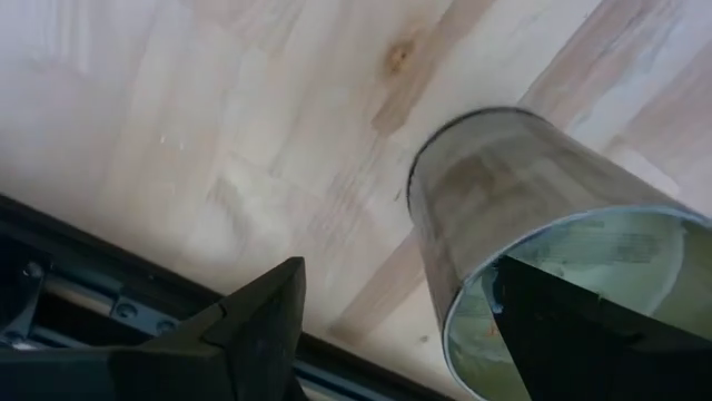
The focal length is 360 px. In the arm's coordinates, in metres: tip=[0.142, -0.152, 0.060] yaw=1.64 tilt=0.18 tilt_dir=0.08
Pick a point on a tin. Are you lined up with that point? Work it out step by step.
Tin: pixel (534, 233)
Going straight down, the gripper lands at: (379, 164)
Offset right in the picture ≈ 0.032 m
Offset up in the picture ≈ 0.022 m (measured parallel to the ground, though from here the point appears below the landing spot)
Picture right, in the arm's axes = (cos(yaw), sin(yaw)) = (cos(1.64), sin(1.64)) = (-0.069, 0.998)
Picture up, in the arm's axes = (-sin(yaw), cos(yaw)) = (-0.998, -0.069)
Move = offset right × picture right + offset up × picture up = 0.032 × (-0.069, 0.998) + 0.022 × (-0.998, -0.069) = (-0.024, 0.030) m
Goal = tip + move = (0.142, -0.152) + (-0.024, 0.030) = (0.118, -0.122) m
Length of the move = √((-0.024)² + 0.030²) = 0.038 m
Lined up (within 0.02 m)? 0.038 ≥ 0.02, so no
